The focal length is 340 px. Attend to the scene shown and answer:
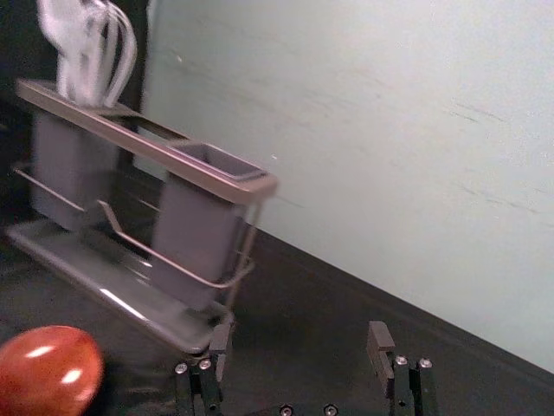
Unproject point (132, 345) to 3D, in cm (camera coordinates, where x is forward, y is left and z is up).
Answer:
(27.6, 11.7, -11.1)

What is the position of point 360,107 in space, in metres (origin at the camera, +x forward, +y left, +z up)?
(0.718, -0.178, 0.215)

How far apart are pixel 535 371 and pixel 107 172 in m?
0.551

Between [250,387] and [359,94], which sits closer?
[250,387]

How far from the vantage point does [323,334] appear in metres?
0.366

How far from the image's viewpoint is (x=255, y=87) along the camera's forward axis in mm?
793

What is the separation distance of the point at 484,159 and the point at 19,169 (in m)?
0.732

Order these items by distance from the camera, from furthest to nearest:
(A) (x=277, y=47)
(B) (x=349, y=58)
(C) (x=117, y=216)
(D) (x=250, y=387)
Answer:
(A) (x=277, y=47) → (B) (x=349, y=58) → (C) (x=117, y=216) → (D) (x=250, y=387)

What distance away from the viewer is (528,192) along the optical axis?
0.644 meters

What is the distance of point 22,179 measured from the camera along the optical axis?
454mm

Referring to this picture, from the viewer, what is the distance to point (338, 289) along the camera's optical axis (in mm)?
458

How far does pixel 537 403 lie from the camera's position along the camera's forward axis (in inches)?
14.93

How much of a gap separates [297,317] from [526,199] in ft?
1.796

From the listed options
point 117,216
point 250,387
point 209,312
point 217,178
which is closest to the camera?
point 217,178

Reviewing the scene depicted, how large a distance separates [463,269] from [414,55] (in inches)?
17.82

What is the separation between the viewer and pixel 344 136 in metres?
0.747

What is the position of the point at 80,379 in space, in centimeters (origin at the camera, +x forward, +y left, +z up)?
(22.3, 12.9, -11.3)

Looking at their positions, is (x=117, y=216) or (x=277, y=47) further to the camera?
(x=277, y=47)

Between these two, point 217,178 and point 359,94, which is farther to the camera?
point 359,94

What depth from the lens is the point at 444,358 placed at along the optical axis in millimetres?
395

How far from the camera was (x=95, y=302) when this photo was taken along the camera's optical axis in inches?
11.96

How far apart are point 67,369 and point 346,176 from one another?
64.5cm

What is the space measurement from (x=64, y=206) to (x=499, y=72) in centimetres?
71.4
